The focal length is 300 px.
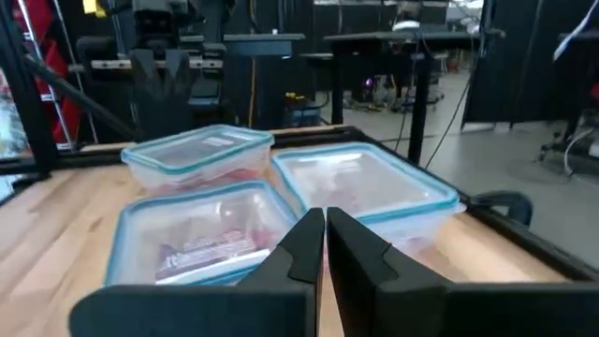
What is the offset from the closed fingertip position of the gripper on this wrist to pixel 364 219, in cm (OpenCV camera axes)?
(5.7, 3.1, 19.4)

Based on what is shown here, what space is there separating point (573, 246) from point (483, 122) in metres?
2.30

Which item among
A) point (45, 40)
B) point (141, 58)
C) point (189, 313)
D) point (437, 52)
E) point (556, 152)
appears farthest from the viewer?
point (556, 152)

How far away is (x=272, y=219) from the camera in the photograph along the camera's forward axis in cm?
33.7

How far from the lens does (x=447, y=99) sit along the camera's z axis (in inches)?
160.43

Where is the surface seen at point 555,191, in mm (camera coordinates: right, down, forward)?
(1892, 157, 2200)

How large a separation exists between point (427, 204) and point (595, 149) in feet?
10.50

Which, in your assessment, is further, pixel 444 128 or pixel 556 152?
pixel 444 128

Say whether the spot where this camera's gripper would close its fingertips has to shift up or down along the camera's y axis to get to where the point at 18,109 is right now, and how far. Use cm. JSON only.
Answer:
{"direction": "up", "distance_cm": 14.1}

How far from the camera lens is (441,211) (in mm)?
322

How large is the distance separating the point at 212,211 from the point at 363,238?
0.30 m

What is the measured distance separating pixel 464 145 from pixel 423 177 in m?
3.26

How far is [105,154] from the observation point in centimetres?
71.1

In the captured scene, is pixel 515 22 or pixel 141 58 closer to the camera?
pixel 141 58

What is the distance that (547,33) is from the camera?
3.19 meters

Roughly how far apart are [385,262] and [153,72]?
1.401ft

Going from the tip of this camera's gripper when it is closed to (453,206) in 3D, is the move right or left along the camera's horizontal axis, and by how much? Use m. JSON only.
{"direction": "right", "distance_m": 0.158}

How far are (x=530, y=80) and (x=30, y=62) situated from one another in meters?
4.28

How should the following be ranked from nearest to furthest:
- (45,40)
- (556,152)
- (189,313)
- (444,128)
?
(189,313) < (45,40) < (556,152) < (444,128)

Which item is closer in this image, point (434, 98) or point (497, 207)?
point (497, 207)

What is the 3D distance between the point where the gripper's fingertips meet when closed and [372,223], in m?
0.21

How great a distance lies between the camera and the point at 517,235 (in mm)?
377

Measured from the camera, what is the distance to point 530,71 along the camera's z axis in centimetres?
334.0

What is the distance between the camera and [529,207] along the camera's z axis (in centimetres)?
43.6

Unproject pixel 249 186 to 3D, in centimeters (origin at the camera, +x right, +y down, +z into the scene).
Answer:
(-6.0, 2.1, 38.6)

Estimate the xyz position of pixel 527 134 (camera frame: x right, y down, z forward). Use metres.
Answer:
(2.670, -0.412, 3.485)

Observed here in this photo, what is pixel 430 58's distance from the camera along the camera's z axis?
144.8 cm
